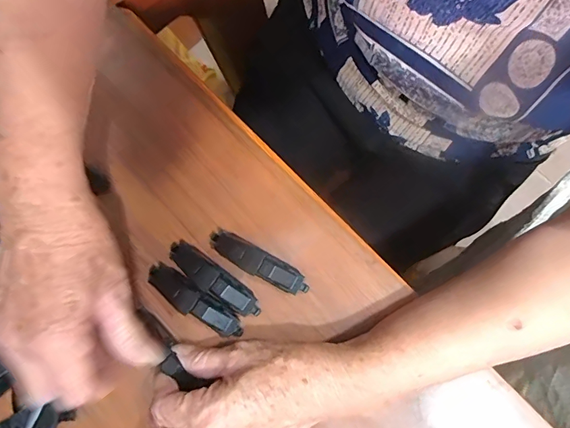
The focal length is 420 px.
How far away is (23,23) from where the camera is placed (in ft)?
0.757

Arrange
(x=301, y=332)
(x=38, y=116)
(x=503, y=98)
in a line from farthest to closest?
(x=301, y=332) → (x=503, y=98) → (x=38, y=116)

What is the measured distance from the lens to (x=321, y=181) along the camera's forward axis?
43.9cm

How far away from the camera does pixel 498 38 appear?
10.09 inches

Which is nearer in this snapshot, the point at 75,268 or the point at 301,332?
the point at 75,268

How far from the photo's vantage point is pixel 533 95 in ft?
0.833

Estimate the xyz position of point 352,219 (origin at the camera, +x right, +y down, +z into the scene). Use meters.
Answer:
(0.072, 0.005, 0.426)

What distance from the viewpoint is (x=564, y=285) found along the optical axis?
232 mm

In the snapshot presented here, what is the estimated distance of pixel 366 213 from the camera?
1.390ft

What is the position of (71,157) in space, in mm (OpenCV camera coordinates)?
(-116, -31, 246)

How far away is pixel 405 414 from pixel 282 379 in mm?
100

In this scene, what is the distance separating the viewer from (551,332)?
24.0 centimetres

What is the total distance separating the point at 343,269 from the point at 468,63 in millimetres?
177

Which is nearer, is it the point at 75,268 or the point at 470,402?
the point at 75,268

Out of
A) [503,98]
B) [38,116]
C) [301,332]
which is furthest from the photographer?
[301,332]

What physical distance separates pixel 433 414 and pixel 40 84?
32.2 centimetres

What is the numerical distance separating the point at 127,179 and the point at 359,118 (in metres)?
0.230

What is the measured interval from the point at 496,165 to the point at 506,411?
9.33 inches

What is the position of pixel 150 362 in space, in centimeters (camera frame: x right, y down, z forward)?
(-8.6, 9.7, 28.4)

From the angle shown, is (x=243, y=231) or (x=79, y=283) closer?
(x=79, y=283)

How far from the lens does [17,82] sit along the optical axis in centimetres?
23.7

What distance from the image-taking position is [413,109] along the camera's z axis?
14.34 inches

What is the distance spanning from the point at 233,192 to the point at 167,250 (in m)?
0.069
